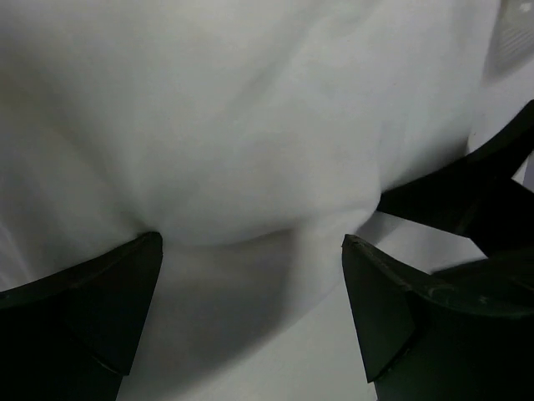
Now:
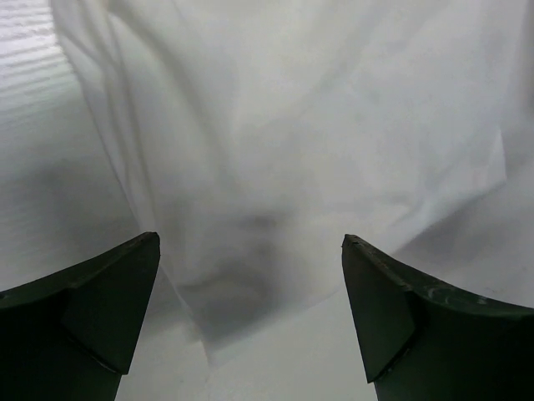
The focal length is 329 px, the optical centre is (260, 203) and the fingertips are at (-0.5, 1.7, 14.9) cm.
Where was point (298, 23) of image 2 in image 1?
[215, 12]
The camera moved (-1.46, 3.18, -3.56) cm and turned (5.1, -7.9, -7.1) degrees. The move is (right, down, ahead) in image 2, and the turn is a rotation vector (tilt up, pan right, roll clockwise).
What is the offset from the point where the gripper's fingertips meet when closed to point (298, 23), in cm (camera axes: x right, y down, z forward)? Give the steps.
Match in image 1: (215, 12)
Lens distortion: small
With the camera's turn undone = (215, 12) rotated by (-5.1, 7.9, 7.1) degrees = (282, 49)
Shift in y = 49 - 23 = 26 px
Pixels from centre = 49 - 203 = -154 px
Depth = (focal length * move down - pixels from centre * move ahead) / shift = (329 * 3.18 - (-154) * (-3.56)) / 26 = (1046.22 - 548.24) / 26 = 497.98 / 26 = 19.2 cm
Right of the camera = (x - centre x) * depth / focal length = (298 - 260) * 19.2 / 329 = 2.2 cm
Down from the camera = (y - centre y) * depth / focal length = (23 - 203) * 19.2 / 329 = -10.5 cm
From the fingertips = (right, down, depth) - fingertips = (2.2, -10.5, 19.2) - (-0.5, 1.7, 14.9) = (2.7, -12.2, 4.3) cm
Between the fingers? no
